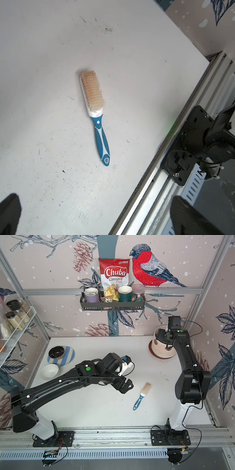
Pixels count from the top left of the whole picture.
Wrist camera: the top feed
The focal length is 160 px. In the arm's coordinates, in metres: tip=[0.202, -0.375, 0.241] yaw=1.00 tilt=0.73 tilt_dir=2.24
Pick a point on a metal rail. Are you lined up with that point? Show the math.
Metal rail: at (153, 194)
Where the gripper would land if lowered straight down: (64, 166)
Error right in the picture ≈ 0.203 m
Error up in the picture ≈ -0.065 m
Picture right, in the arm's axes = (cos(yaw), sin(yaw)) = (cos(1.00), sin(1.00)) = (0.540, 0.841)
Picture up, in the arm's axes = (-sin(yaw), cos(yaw)) = (-0.841, 0.540)
Move = error right × picture right + error up × picture up = 0.203 × (0.540, 0.841) + (-0.065) × (-0.841, 0.540) = (0.164, 0.136) m
Goal = tip + move = (0.202, -0.375) + (0.164, 0.136) = (0.366, -0.239) m
Length of the move = √(0.164² + 0.136²) = 0.213 m
Lined up (within 0.02 m)? 0.213 ≥ 0.02, so no
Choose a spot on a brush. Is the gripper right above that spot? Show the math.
Brush: at (95, 105)
Where the gripper would land if lowered straight down: (64, 166)
Error right in the picture ≈ 0.055 m
Error up in the picture ≈ 0.111 m
Picture right, in the arm's axes = (cos(yaw), sin(yaw)) = (cos(1.00), sin(1.00)) = (0.540, 0.841)
Picture up, in the arm's axes = (-sin(yaw), cos(yaw)) = (-0.841, 0.540)
Move = error right × picture right + error up × picture up = 0.055 × (0.540, 0.841) + 0.111 × (-0.841, 0.540) = (-0.064, 0.106) m
Goal = tip + move = (0.202, -0.375) + (-0.064, 0.106) = (0.138, -0.269) m
Length of the move = √((-0.064)² + 0.106²) = 0.124 m
Lined up (within 0.02 m)? 0.124 ≥ 0.02, so no
